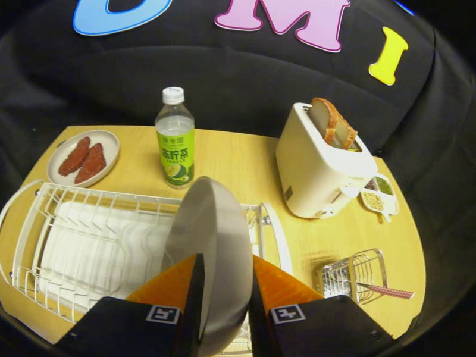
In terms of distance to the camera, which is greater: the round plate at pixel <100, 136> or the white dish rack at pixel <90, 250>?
The round plate
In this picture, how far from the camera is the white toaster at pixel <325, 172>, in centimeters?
26.0 cm
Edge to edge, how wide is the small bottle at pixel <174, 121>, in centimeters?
5.5 cm
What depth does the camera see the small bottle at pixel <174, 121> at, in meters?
0.265 m
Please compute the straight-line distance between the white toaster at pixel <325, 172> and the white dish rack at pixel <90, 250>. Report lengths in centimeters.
39.7 cm
